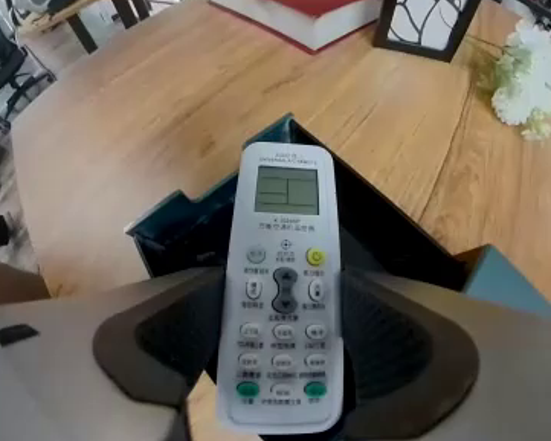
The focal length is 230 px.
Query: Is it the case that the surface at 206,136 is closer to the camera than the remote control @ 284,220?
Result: no
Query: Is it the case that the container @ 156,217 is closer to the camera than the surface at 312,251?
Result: no
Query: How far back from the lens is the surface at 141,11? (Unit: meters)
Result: 0.819 m
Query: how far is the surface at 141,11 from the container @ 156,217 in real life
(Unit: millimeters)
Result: 1455 mm
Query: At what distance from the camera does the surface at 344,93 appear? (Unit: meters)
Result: 0.202 m
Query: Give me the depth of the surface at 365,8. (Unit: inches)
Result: 8.0 in
